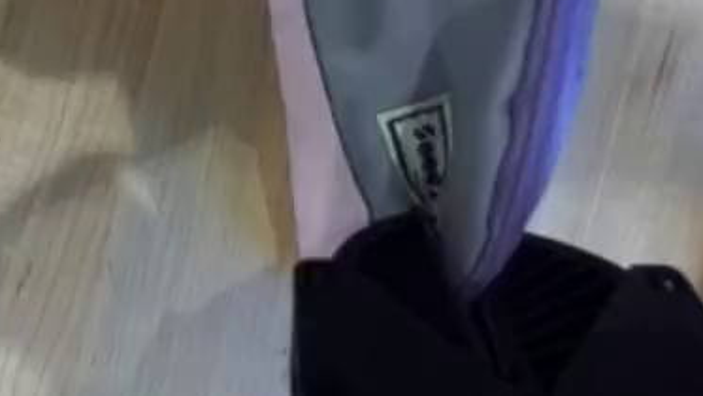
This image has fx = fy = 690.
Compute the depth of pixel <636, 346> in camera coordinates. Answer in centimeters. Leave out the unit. 14.5
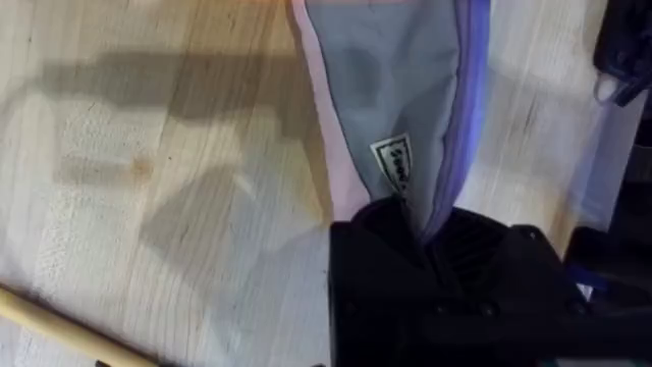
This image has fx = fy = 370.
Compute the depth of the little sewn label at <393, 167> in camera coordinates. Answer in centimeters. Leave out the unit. 19.7
